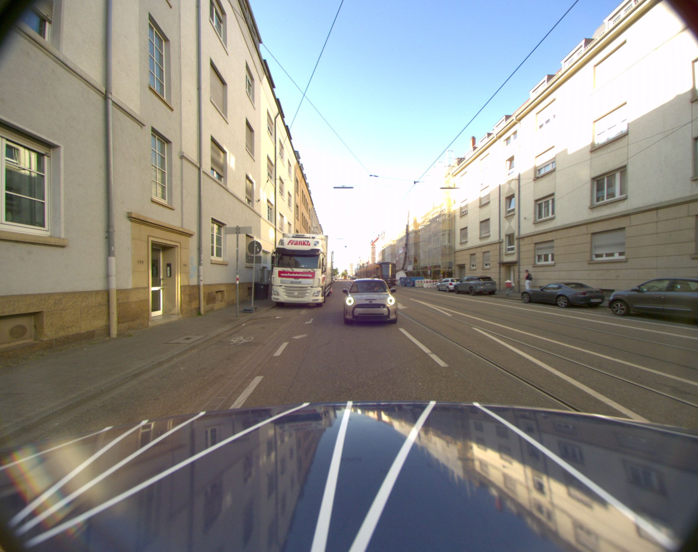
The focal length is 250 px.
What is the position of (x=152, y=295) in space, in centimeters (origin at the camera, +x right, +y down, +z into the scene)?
(-597, 49, 739)

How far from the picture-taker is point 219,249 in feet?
36.4

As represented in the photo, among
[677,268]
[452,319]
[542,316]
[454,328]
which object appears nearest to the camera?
[454,328]

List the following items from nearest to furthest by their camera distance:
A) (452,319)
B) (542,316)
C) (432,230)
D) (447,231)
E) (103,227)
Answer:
(103,227), (452,319), (542,316), (447,231), (432,230)

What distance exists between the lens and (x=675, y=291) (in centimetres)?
813

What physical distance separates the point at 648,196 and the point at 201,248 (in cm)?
2025

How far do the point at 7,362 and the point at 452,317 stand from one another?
1105 cm

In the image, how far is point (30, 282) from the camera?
13.7ft

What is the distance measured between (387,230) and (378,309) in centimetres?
6252

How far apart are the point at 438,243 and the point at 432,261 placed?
292 cm

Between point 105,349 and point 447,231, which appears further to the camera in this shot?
point 447,231

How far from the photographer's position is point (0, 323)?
3.78m

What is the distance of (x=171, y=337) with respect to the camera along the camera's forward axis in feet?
20.7

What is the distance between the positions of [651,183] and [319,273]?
16292 mm

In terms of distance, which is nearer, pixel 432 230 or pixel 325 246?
pixel 325 246

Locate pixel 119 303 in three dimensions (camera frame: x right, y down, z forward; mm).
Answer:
(-5489, 584, 5841)

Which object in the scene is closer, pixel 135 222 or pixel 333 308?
pixel 135 222

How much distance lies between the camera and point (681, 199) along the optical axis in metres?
10.6

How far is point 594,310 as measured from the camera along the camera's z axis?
465 inches

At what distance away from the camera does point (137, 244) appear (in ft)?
20.9

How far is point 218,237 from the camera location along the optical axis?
11.3m

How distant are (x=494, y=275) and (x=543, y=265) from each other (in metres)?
5.74

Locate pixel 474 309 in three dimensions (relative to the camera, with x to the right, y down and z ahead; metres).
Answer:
(6.03, 1.49, 11.88)
